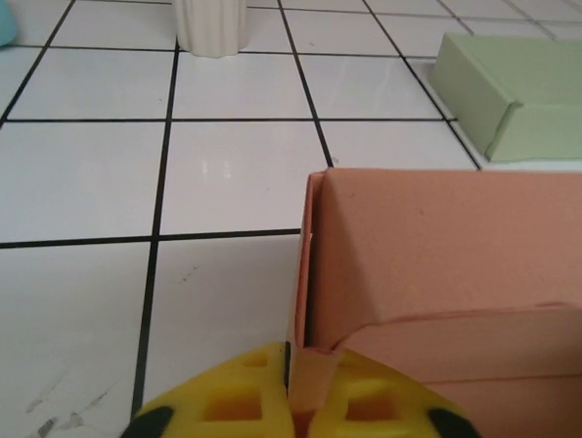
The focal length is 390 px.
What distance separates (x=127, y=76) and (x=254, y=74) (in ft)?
0.311

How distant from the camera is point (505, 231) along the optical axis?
6.7 centimetres

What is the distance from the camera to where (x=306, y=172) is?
233mm

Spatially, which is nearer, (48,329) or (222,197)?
(48,329)

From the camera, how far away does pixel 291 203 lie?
21.4cm

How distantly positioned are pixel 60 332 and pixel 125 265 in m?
0.038

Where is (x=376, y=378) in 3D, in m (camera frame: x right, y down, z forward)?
(0.016, 0.030, 0.072)

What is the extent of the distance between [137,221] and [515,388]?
18.6 centimetres

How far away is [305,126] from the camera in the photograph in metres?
0.265

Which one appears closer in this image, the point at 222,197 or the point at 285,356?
the point at 285,356

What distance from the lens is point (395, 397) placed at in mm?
67

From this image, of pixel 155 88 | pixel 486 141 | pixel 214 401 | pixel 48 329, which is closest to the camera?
pixel 214 401

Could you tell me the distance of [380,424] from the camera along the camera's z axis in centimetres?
5.8

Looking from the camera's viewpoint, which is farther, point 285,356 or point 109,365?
point 109,365

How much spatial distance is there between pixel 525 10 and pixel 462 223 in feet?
1.794

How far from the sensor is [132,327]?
0.158 meters

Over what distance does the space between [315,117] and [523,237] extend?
0.221 m

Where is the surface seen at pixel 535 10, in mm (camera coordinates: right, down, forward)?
(305, -260, 477)

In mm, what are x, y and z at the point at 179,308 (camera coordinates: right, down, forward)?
(-48, 38, 166)

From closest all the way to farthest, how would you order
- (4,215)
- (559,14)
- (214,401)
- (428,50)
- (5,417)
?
1. (214,401)
2. (5,417)
3. (4,215)
4. (428,50)
5. (559,14)

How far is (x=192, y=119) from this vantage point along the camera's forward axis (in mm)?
259

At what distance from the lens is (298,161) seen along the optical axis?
0.239 meters

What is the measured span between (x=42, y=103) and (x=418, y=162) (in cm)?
24.9
